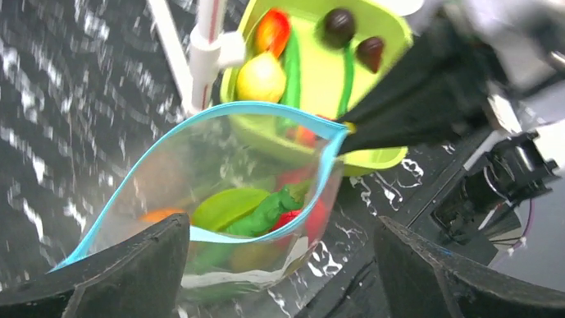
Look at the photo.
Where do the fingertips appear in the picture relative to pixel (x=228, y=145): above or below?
below

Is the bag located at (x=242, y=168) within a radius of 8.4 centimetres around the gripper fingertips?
no

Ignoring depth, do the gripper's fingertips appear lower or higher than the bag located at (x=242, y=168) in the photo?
lower

